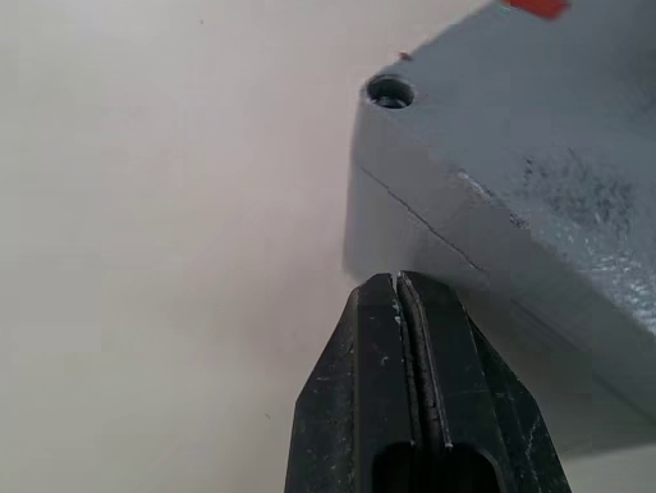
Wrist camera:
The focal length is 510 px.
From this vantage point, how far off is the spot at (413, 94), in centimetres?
7.5cm.

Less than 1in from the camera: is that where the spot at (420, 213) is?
No.

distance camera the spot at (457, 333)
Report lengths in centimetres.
7.3cm.

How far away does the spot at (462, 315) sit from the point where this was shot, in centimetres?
7.8cm.

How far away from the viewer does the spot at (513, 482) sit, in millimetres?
54mm.

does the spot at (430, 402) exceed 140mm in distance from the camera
No.

